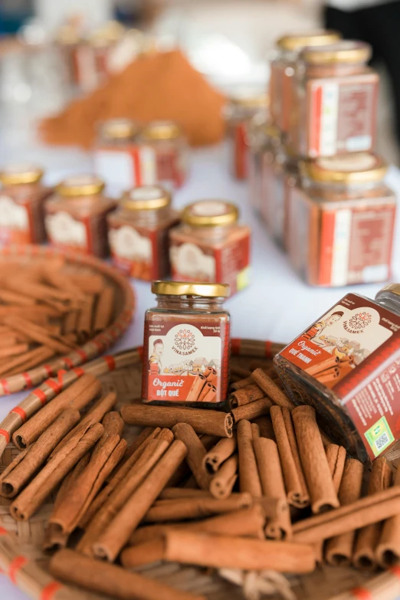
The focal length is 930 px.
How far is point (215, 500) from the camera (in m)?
0.485
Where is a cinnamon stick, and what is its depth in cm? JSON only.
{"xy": [237, 552], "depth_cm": 46.3}
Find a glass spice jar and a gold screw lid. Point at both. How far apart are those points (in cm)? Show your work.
Glass spice jar: pixel (342, 221), depth ~ 68.9 cm
Gold screw lid: pixel (345, 168), depth ~ 69.8 cm
Difference in the image plane ~ 4.1 cm
Depth difference = 69.8 - 68.9 = 0.9 cm
Total distance = sqrt(difference in the image plane**2 + depth difference**2) = sqrt(4.1**2 + 0.9**2) = 4.2 cm
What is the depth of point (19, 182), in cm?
81.1
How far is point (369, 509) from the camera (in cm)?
48.5
